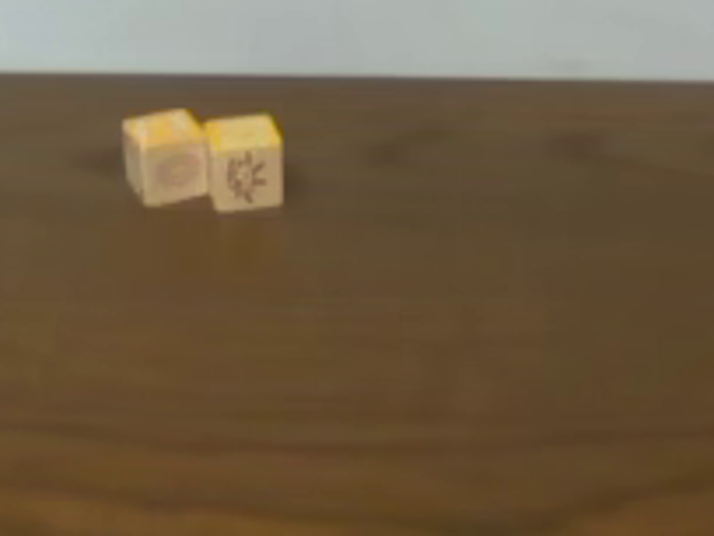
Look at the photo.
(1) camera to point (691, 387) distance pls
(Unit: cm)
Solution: ~39.6 centimetres
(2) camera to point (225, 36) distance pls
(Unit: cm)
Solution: ~59.0 centimetres
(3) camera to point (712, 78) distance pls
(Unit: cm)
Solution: ~59.9 centimetres
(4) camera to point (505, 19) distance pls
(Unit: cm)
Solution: ~58.2 centimetres
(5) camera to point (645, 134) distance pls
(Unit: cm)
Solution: ~55.9 centimetres
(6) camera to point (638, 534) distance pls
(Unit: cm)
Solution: ~33.9 centimetres
